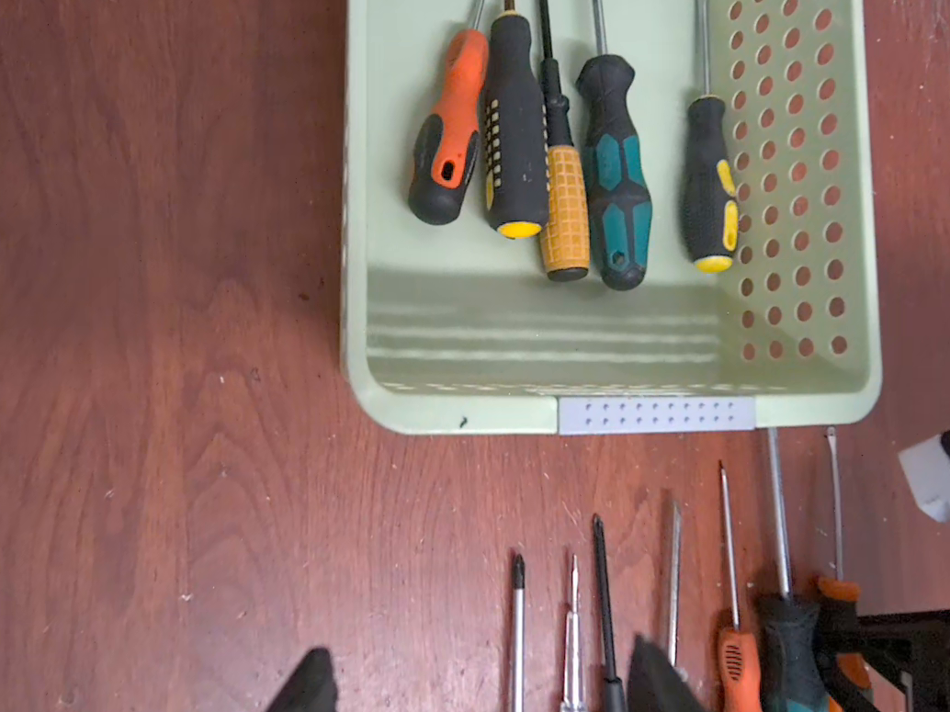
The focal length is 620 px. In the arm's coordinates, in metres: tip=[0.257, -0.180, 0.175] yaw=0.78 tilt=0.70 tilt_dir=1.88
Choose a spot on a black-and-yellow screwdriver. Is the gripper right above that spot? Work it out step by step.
Black-and-yellow screwdriver: pixel (515, 148)
Spot straight below the gripper: (342, 501)
Gap right in the picture ≈ 0.065 m
Gap up in the picture ≈ 0.138 m
Picture right, in the arm's axes = (cos(yaw), sin(yaw)) = (cos(0.78), sin(0.78)) = (0.711, 0.703)
Picture up, in the arm's axes = (-sin(yaw), cos(yaw)) = (-0.703, 0.711)
Move = gap right × picture right + gap up × picture up = 0.065 × (0.711, 0.703) + 0.138 × (-0.703, 0.711) = (-0.051, 0.144) m
New position = tip + move = (0.257, -0.180) + (-0.051, 0.144) = (0.206, -0.036) m
Length of the move = √((-0.051)² + 0.144²) = 0.153 m
Lined up (within 0.02 m)? 0.153 ≥ 0.02, so no
